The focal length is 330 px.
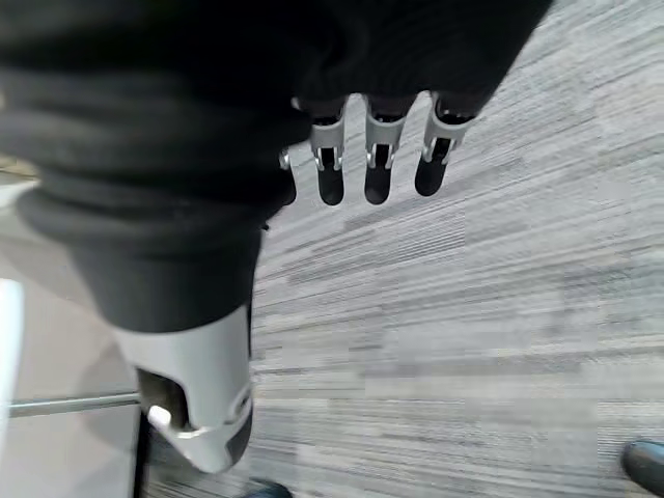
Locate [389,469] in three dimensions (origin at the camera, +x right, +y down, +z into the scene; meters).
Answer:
(0.139, 0.403, 0.647)

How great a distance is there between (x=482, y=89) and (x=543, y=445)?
0.63m

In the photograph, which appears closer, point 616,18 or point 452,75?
point 452,75

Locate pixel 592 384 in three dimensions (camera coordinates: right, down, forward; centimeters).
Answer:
(40.8, 17.8, 48.8)

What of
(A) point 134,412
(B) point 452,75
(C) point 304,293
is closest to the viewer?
(B) point 452,75

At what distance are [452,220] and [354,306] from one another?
28.3 centimetres

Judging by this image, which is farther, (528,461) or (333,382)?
(333,382)

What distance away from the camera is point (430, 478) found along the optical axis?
600mm

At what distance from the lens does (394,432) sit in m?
0.65

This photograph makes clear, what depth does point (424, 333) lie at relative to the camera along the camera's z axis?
65.0 cm

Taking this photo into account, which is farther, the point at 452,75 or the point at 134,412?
the point at 134,412

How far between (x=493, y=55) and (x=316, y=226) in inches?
32.55

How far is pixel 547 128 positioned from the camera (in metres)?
0.58

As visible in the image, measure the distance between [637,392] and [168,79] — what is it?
65.7 cm

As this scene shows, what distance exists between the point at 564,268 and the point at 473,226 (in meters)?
0.16

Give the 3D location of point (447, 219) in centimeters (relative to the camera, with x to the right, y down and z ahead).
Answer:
(26.0, -9.1, 66.2)

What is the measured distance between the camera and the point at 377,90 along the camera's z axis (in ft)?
0.22

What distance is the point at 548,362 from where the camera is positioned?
525 mm

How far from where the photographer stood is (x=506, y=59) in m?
0.06

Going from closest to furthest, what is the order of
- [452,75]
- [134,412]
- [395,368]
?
[452,75] → [395,368] → [134,412]

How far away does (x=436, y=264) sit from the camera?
0.66 metres

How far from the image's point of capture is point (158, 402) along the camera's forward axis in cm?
6.9

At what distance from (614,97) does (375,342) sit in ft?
1.96
